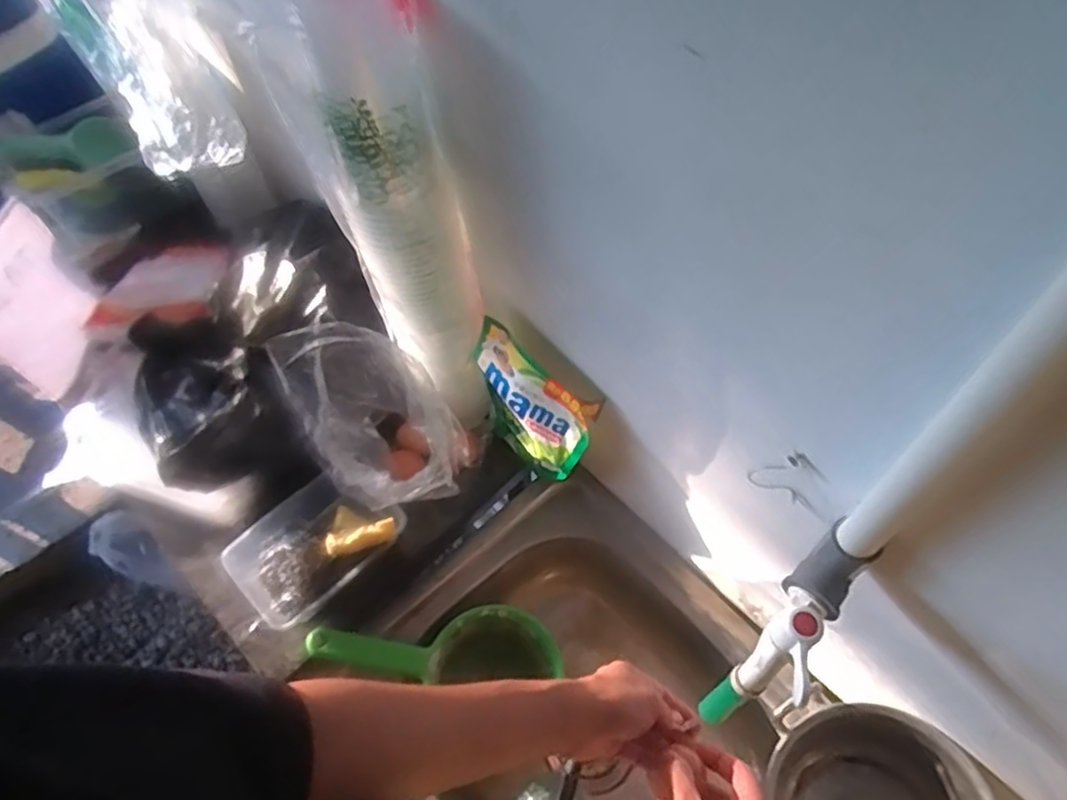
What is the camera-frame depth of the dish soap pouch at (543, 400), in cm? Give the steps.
Edge pixels: (475, 354), (587, 448)
Actual span across the view ≈ 16.2 cm
Span in pixels = √((587 - 475)² + (448 - 354)²) = 146 px
Focal length ≈ 680 px
Distance from the camera = focal length · actual span / span in pixels = 680 · 16.2 / 146 = 75.5 cm
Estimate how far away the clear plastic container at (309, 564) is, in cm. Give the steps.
Edge pixels: (264, 620), (399, 507)
Actual span across the view ≈ 19.1 cm
Span in pixels = √((399 - 264)² + (620 - 507)²) = 176 px
Distance from the camera = focal length · actual span / span in pixels = 680 · 19.1 / 176 = 73.8 cm
